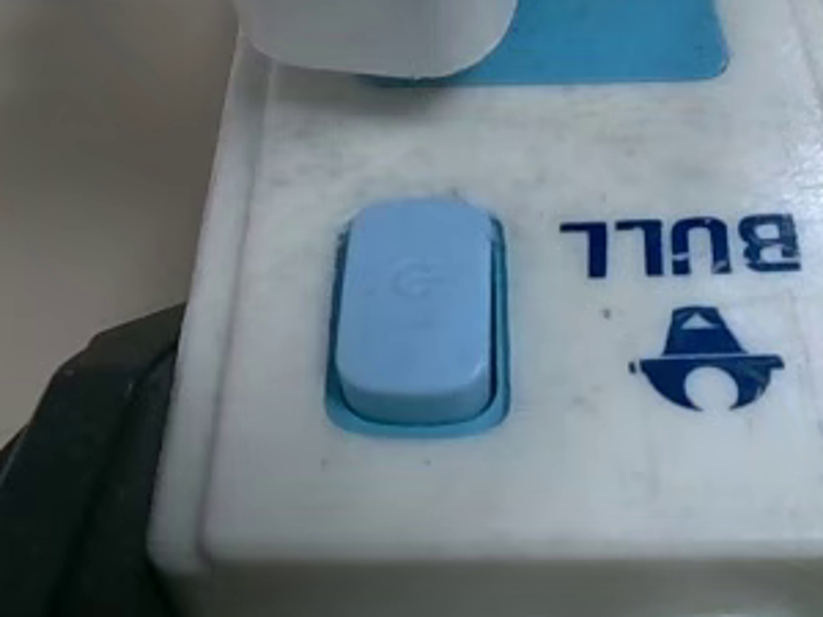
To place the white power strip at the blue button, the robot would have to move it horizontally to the left in the image.
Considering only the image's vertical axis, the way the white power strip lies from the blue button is down.
